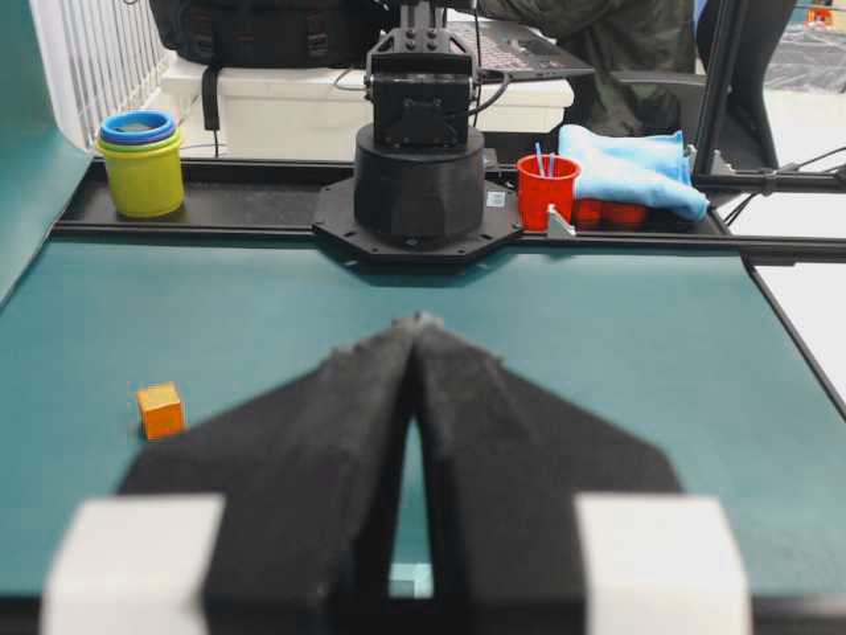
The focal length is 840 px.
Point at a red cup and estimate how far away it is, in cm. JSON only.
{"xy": [545, 191], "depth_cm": 80.2}
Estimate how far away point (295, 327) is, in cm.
66.5
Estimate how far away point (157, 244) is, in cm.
77.6
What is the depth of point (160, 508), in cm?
6.4
